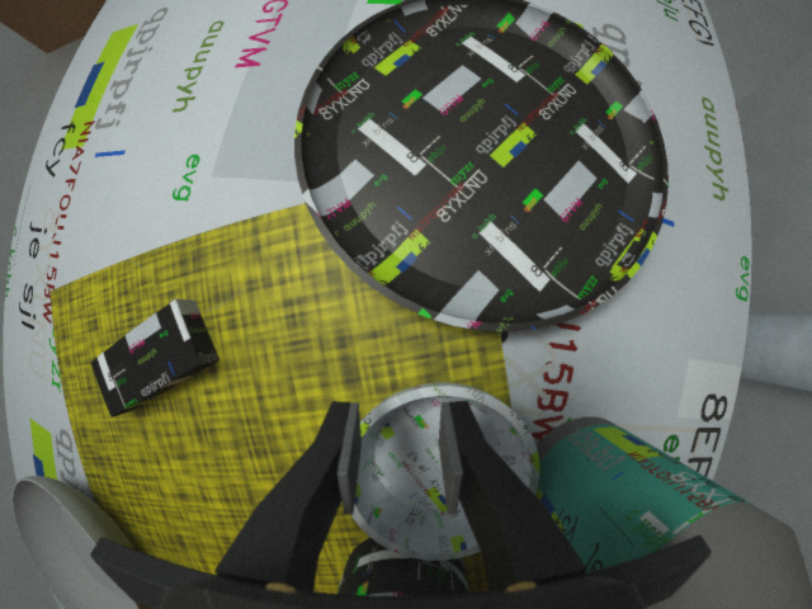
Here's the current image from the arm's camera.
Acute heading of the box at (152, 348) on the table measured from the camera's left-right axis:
27 degrees
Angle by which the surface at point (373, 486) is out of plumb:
26 degrees
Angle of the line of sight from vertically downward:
3 degrees
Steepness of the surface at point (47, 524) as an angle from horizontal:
48 degrees
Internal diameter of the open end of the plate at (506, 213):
0.182 m
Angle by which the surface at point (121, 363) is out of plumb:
90 degrees
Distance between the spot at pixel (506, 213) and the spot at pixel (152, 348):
0.188 m
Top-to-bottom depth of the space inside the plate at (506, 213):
0.014 m
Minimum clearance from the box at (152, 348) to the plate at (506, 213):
0.080 m
